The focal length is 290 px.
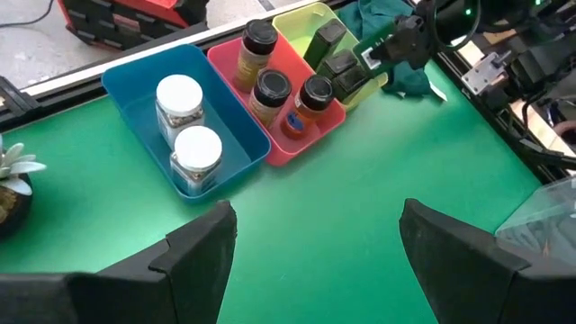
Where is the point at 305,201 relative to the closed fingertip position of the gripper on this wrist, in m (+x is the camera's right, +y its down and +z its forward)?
(0.012, 0.035, 0.324)

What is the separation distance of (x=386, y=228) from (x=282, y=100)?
0.857 ft

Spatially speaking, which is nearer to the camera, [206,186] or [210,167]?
[210,167]

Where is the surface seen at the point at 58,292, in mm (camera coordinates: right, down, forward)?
(-29, 16, 35)

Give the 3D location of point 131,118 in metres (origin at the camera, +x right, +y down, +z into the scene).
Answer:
(-0.216, -0.063, 0.394)

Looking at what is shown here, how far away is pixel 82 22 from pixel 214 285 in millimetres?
1546

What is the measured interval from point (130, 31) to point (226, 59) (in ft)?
3.401

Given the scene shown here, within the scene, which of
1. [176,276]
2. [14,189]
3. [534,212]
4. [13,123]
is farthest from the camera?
[534,212]

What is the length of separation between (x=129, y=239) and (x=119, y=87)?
7.56 inches

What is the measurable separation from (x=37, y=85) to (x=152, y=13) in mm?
922

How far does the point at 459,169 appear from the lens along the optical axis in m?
0.565

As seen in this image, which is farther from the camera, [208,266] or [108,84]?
[108,84]

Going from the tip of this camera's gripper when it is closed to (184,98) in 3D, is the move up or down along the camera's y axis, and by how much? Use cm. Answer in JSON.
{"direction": "up", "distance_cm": 9.2}

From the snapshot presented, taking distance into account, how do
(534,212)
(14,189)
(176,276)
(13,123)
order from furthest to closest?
(534,212)
(13,123)
(14,189)
(176,276)

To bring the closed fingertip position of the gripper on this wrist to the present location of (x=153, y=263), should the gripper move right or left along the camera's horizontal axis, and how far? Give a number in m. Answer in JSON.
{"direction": "left", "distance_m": 0.039}

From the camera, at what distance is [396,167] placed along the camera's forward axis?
0.515m

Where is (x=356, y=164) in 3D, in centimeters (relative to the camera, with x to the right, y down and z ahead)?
(11.1, -0.1, 48.9)

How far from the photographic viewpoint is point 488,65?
27.10 inches

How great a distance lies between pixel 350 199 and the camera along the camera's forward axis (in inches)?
18.13

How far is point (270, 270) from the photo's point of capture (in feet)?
1.247

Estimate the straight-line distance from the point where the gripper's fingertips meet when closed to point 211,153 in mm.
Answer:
214

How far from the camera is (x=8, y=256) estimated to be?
30.0cm

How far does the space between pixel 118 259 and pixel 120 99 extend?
204 millimetres

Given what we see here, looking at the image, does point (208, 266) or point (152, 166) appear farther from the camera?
point (152, 166)

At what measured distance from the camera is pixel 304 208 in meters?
0.429

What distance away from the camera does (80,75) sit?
38.9 centimetres

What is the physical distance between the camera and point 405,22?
13.18 inches
